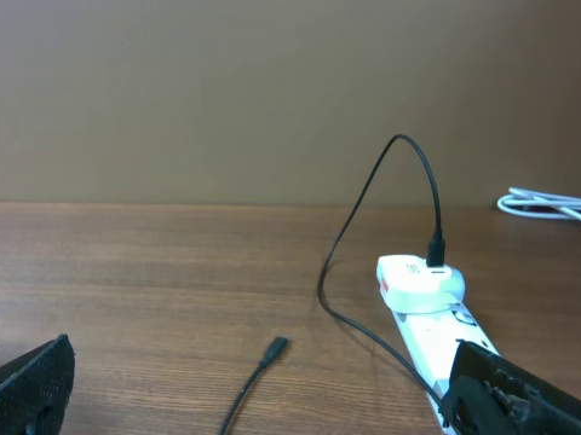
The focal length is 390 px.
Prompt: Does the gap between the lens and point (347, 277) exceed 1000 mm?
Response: No.

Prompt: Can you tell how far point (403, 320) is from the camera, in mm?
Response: Looks like 362 mm.

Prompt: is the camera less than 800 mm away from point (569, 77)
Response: Yes.

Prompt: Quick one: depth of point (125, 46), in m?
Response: It's roughly 0.536 m from the lens.

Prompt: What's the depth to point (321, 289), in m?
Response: It's about 0.433 m away.

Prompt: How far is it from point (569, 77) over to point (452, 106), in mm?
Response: About 151 mm apart.

